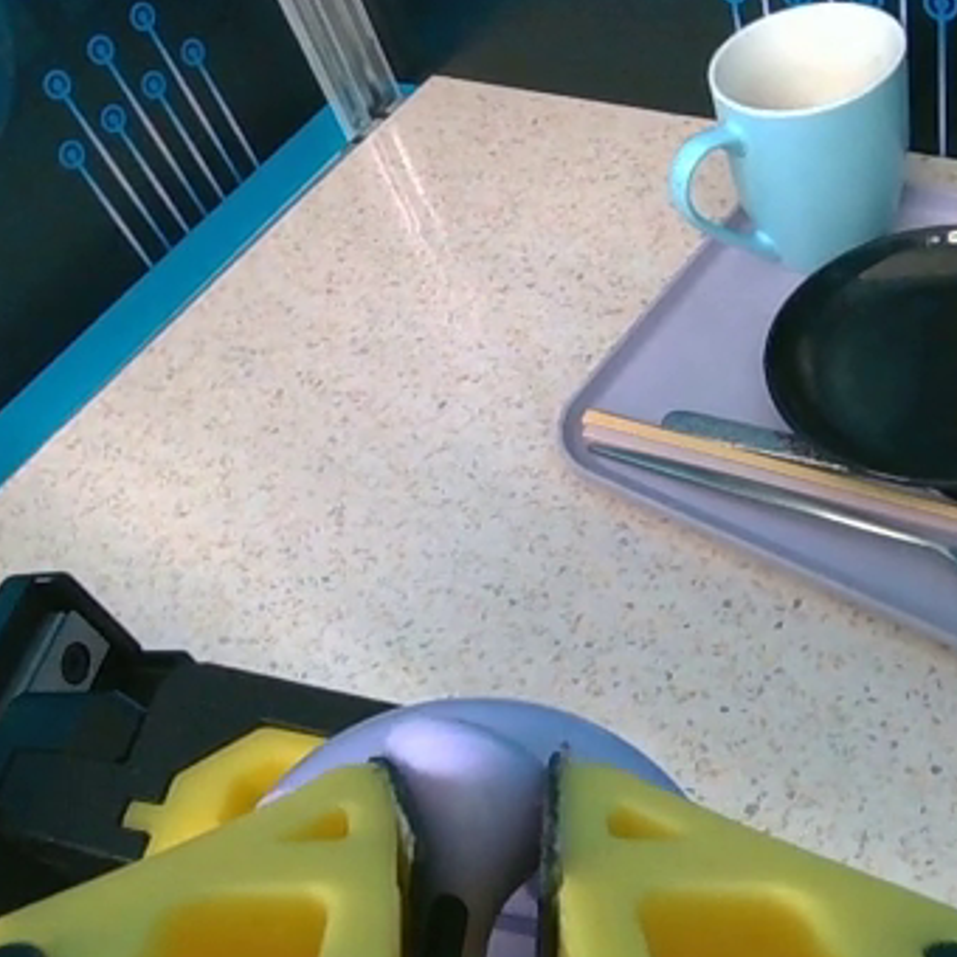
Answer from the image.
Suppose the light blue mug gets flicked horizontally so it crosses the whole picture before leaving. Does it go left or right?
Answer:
Left
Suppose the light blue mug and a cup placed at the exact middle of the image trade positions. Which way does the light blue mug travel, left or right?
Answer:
Left
